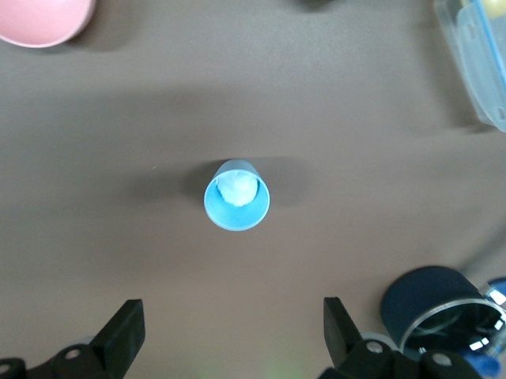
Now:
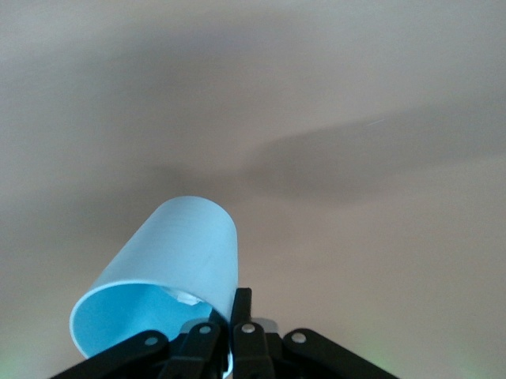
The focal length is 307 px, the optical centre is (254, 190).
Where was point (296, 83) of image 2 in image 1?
[107, 134]
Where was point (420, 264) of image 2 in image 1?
[200, 265]
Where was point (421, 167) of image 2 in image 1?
[187, 196]
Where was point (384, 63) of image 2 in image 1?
[156, 132]
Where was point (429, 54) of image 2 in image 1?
[180, 131]
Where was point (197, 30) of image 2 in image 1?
[49, 96]
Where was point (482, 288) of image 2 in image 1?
[245, 289]
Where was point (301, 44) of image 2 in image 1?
[109, 114]
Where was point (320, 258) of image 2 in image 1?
[131, 253]
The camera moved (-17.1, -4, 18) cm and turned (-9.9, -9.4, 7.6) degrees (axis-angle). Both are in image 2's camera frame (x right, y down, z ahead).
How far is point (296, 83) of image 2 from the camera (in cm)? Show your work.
In image 1: (107, 134)
Lens distortion: small
Without the rotation = (107, 134) rotated by (9.9, 9.4, -7.6) degrees = (151, 99)
Shift in x = 151 - 296 = -145 px
Pixels from centre = 151 - 254 = -103 px
Depth = (focal length * move right - pixels from centre * move ahead) / shift = (307 * (-17.1) - (-103) * 18) / (-145) = (-5249.7 - (-1854)) / (-145) = -3395.7 / (-145) = 23.4 cm
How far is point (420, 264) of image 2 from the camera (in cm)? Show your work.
In image 1: (200, 265)
Lens distortion: small
Without the rotation = (200, 265) rotated by (9.9, 9.4, -7.6) degrees = (258, 213)
Shift in x = 258 - 420 = -162 px
Pixels from centre = 258 - 254 = 4 px
Depth = (focal length * move right - pixels from centre * move ahead) / shift = (307 * (-17.1) - 4 * 18) / (-162) = (-5249.7 - 72) / (-162) = -5321.7 / (-162) = 32.9 cm
